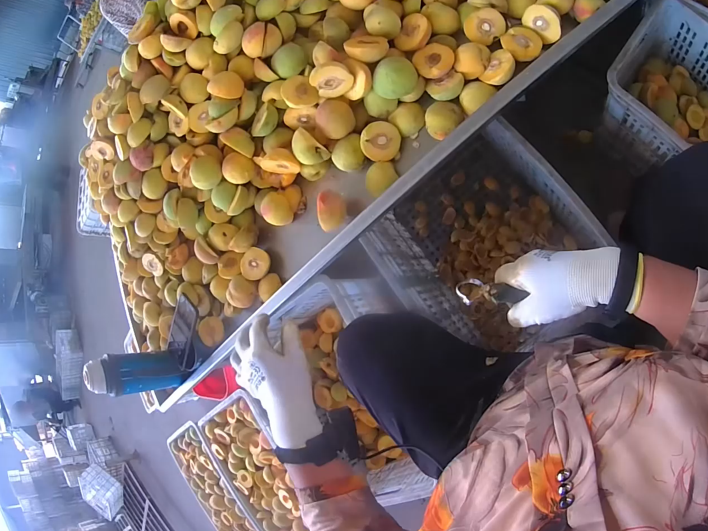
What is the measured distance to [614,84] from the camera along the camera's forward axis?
40.7cm

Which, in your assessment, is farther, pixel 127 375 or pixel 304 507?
pixel 127 375

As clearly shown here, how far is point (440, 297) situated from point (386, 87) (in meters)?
0.475

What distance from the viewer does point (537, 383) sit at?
29.9 cm

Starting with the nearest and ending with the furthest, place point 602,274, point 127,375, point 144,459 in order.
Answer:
1. point 602,274
2. point 127,375
3. point 144,459

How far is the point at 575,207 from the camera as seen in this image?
0.472 m

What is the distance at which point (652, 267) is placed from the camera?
23.1 cm

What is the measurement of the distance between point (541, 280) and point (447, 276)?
0.528 m

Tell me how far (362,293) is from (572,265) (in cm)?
59.2

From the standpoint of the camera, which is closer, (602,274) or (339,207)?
(602,274)

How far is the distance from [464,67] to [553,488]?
500 millimetres

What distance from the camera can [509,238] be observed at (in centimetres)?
74.4

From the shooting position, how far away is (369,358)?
494 mm

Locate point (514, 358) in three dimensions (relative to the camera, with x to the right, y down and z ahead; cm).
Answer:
(23.7, 14.1, 46.4)

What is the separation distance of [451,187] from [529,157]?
1.102 ft

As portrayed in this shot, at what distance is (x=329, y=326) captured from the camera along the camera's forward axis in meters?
0.901

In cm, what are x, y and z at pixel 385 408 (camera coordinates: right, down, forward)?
(4.4, 20.9, 47.3)

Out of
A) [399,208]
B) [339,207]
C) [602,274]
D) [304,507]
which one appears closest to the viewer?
[602,274]

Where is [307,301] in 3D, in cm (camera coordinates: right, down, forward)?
(-11.2, 8.6, 82.0)

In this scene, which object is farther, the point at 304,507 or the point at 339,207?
the point at 339,207

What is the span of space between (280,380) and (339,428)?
100 mm

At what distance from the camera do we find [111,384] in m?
0.586

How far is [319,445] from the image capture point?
1.227ft
